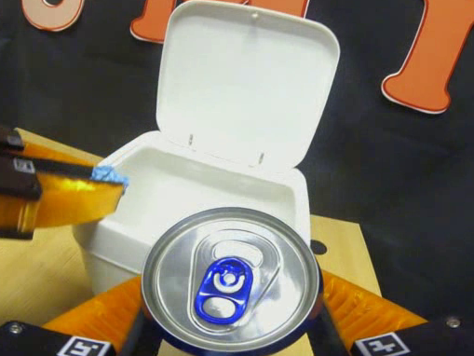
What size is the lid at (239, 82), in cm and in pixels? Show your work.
True size: about 19.2 cm
Endpoints: (161, 63), (324, 104)
Size in pixels = sqrt((324 - 161)^2 + (104 - 63)^2) = 168 px
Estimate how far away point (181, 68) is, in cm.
32.8
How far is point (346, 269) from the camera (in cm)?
54.4
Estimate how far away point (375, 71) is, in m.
0.472
